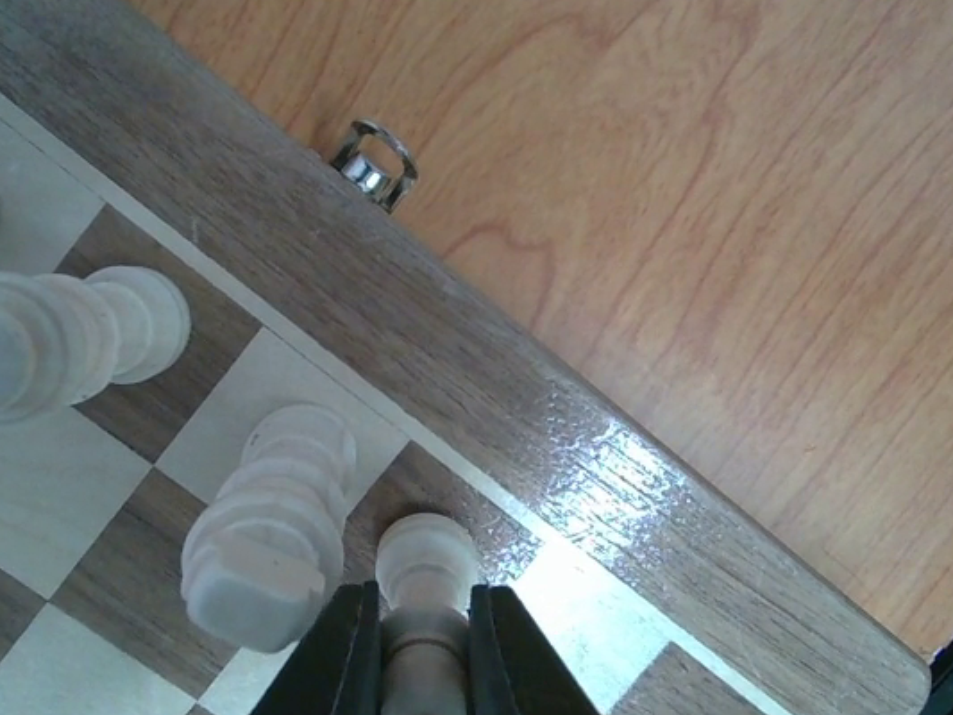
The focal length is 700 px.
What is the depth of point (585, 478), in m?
0.12
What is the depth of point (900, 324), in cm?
14.8
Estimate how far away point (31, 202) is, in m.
0.11
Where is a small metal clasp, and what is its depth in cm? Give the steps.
Pixel: (379, 186)
Endpoints: (346, 137), (408, 189)
Size in the image = sqrt((408 - 346)**2 + (189 - 137)**2) = 81 px
Real size ~ 1.4 cm
Distance from the camera = focal length * real size / size in the image = 700 * 1.4 / 81 = 12.1 cm
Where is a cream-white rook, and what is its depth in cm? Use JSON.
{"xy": [13, 347], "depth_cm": 6.5}
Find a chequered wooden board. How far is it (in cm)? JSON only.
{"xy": [33, 664], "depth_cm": 11.8}
